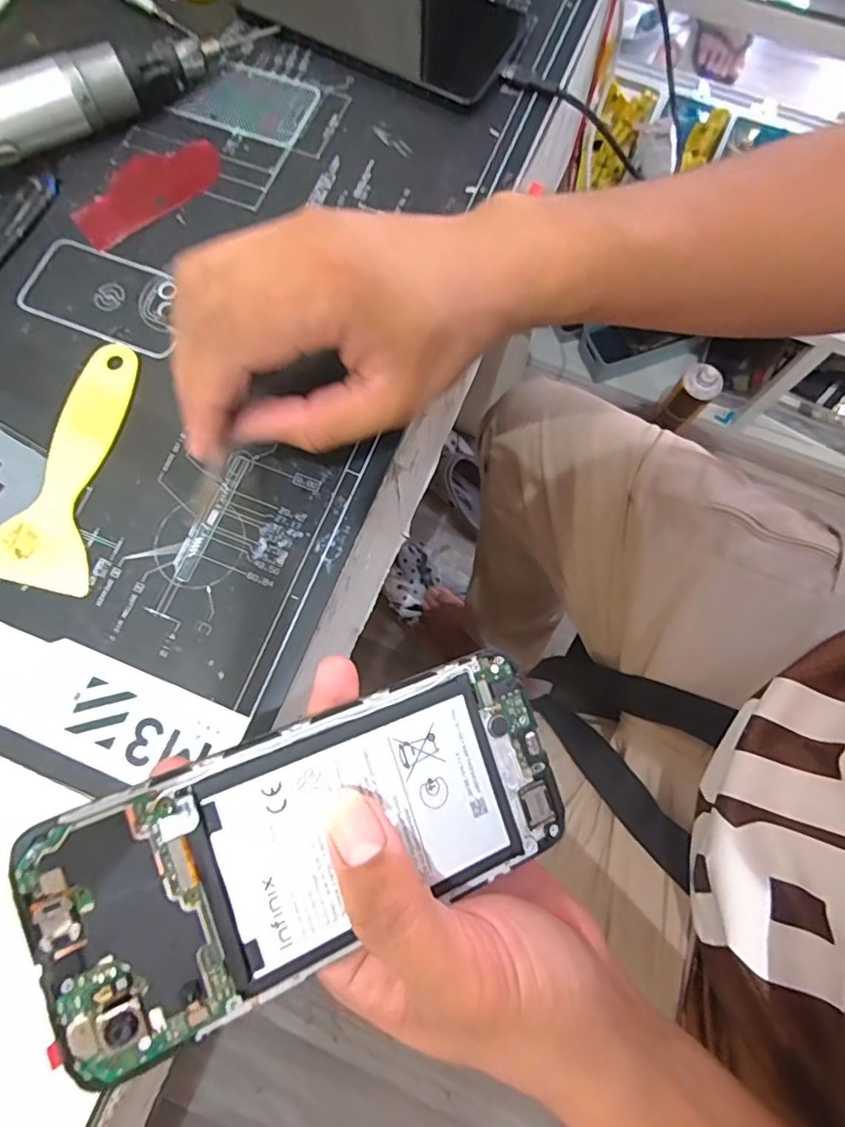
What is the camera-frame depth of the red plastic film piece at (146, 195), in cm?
30.6
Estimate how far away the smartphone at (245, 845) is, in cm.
17.8
